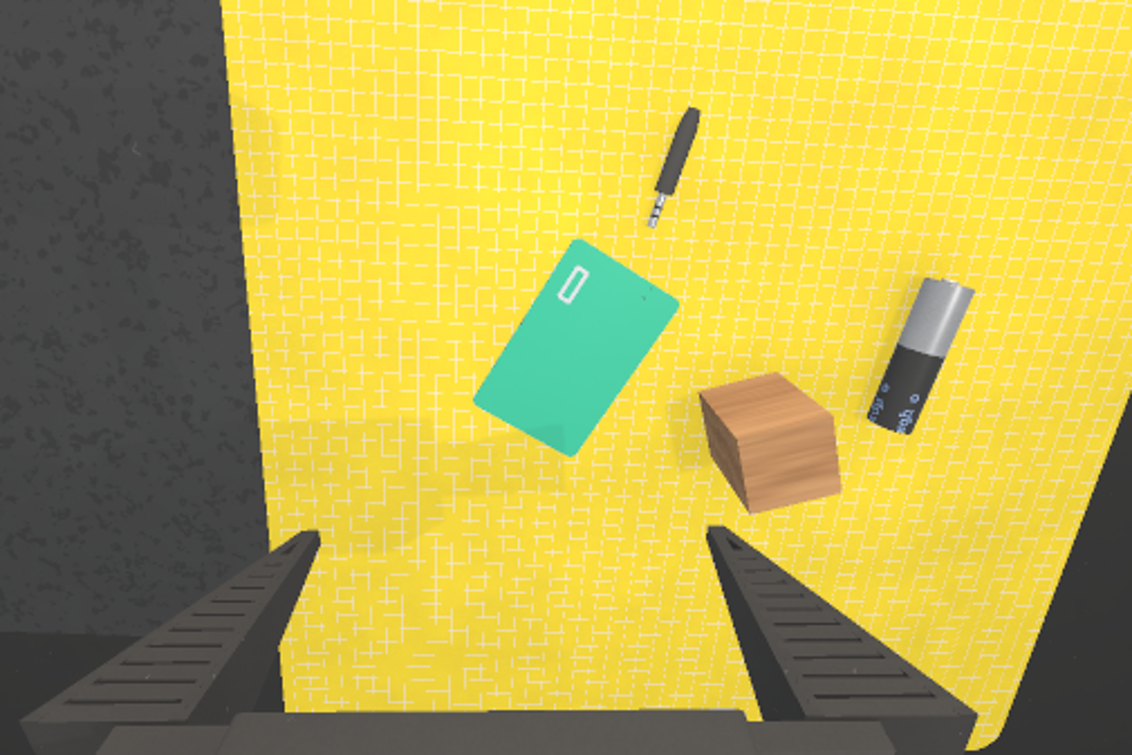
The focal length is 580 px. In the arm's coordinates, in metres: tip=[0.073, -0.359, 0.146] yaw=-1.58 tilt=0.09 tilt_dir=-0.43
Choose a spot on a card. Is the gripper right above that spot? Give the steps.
Card: pixel (574, 348)
Where the gripper would land: (515, 400)
Gap right in the image ≈ 0.027 m
Gap up in the image ≈ 0.023 m
Image right, in the arm's axes = (cos(yaw), sin(yaw)) = (cos(-1.58), sin(-1.58)) = (-0.009, -1.000)
Image up, in the arm's axes = (-sin(yaw), cos(yaw)) = (1.000, -0.009)
Move = gap right * image right + gap up * image up = 0.027 * (-0.009, -1.000) + 0.023 * (1.000, -0.009) = (0.023, -0.027) m
Goal = tip + move = (0.073, -0.359) + (0.023, -0.027) = (0.096, -0.386) m
Length of the move = sqrt(0.023^2 + (-0.027)^2) = 0.035 m
Lined up (within 0.02 m)? 0.035 >= 0.02, so no
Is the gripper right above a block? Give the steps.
Block: pixel (772, 442)
Where the gripper would land: (515, 400)
Gap right in the image ≈ 0.095 m
Gap up in the image ≈ 0.000 m
Image right, in the arm's axes = (cos(yaw), sin(yaw)) = (cos(-1.58), sin(-1.58)) = (-0.009, -1.000)
Image up, in the arm's axes = (-sin(yaw), cos(yaw)) = (1.000, -0.009)
Move = gap right * image right + gap up * image up = 0.095 * (-0.009, -1.000) + 0.000 * (1.000, -0.009) = (-0.001, -0.095) m
Goal = tip + move = (0.073, -0.359) + (-0.001, -0.095) = (0.072, -0.454) m
Length of the move = sqrt((-0.001)^2 + (-0.095)^2) = 0.095 m
Lined up (within 0.02 m)? 0.095 >= 0.02, so no
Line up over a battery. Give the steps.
Battery: pixel (920, 355)
Where the gripper would land: (515, 400)
Gap right in the image ≈ 0.168 m
Gap up in the image ≈ 0.022 m
Image right, in the arm's axes = (cos(yaw), sin(yaw)) = (cos(-1.58), sin(-1.58)) = (-0.009, -1.000)
Image up, in the arm's axes = (-sin(yaw), cos(yaw)) = (1.000, -0.009)
Move = gap right * image right + gap up * image up = 0.168 * (-0.009, -1.000) + 0.022 * (1.000, -0.009) = (0.020, -0.168) m
Goal = tip + move = (0.073, -0.359) + (0.020, -0.168) = (0.093, -0.527) m
Length of the move = sqrt(0.020^2 + (-0.168)^2) = 0.169 m
Lined up before the move (within 0.02 m)? 0.169 >= 0.02, so no
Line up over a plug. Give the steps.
Plug: pixel (675, 160)
Where the gripper would land: (515, 400)
Gap right in the image ≈ 0.065 m
Gap up in the image ≈ 0.100 m
Image right, in the arm's axes = (cos(yaw), sin(yaw)) = (cos(-1.58), sin(-1.58)) = (-0.009, -1.000)
Image up, in the arm's axes = (-sin(yaw), cos(yaw)) = (1.000, -0.009)
Move = gap right * image right + gap up * image up = 0.065 * (-0.009, -1.000) + 0.100 * (1.000, -0.009) = (0.099, -0.066) m
Goal = tip + move = (0.073, -0.359) + (0.099, -0.066) = (0.172, -0.425) m
Length of the move = sqrt(0.099^2 + (-0.066)^2) = 0.119 m
Lined up before the move (within 0.02 m)? 0.119 >= 0.02, so no
